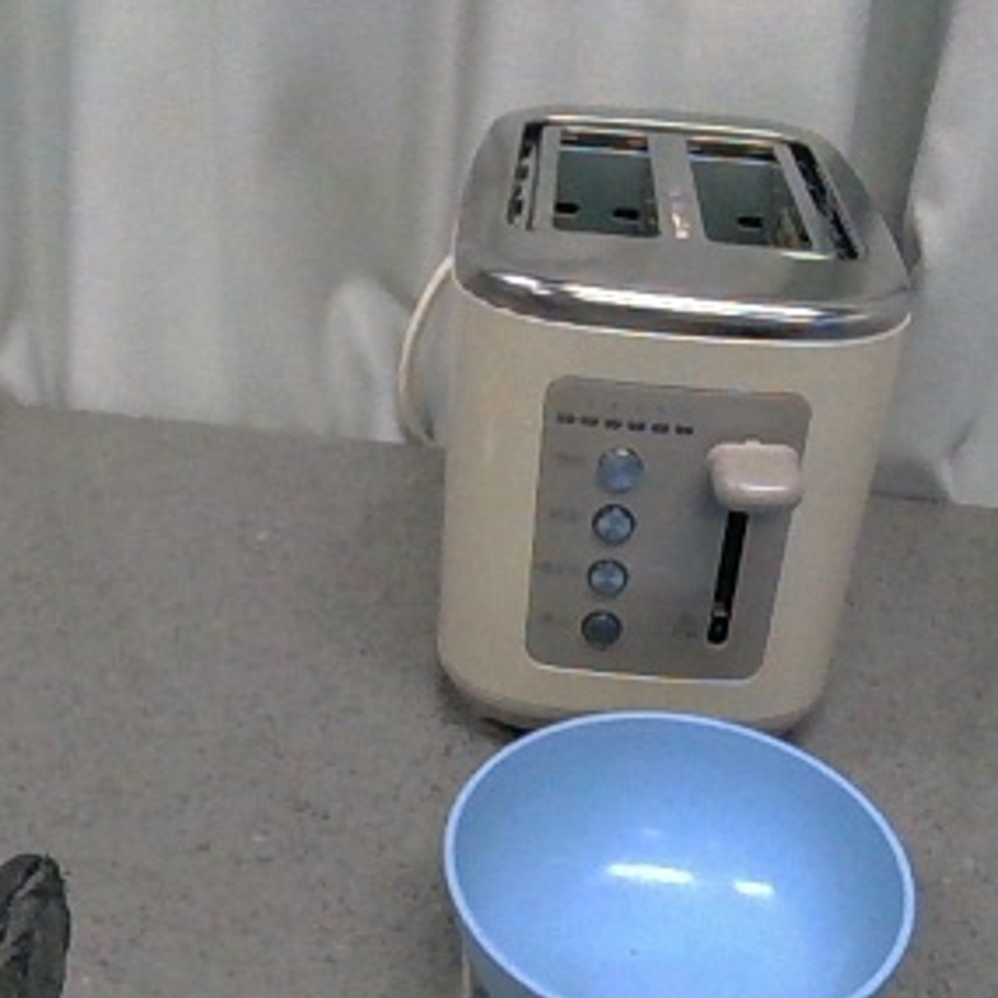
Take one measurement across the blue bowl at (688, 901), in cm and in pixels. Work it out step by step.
Physical size ≈ 13.1 cm
Edges: (456, 906), (912, 906)
Size in the image = 912 − 456 = 456 px
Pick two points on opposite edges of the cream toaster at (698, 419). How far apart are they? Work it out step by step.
Physical size ≈ 14.4 cm
Edges: (446, 413), (880, 425)
Size in the image = √((880 − 446)² + (425 − 413)²) = 434 px
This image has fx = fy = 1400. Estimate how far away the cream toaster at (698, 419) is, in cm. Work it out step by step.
Depth = focal length × physical size / size in the image = 1400 × 14.4 / 434 = 46.5 cm
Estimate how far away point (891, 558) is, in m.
0.673
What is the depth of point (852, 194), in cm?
52.5
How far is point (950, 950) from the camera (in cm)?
45.8
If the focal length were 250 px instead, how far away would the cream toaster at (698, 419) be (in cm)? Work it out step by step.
Depth = focal length × physical size / size in the image = 250 × 14.4 / 434 = 8.3 cm
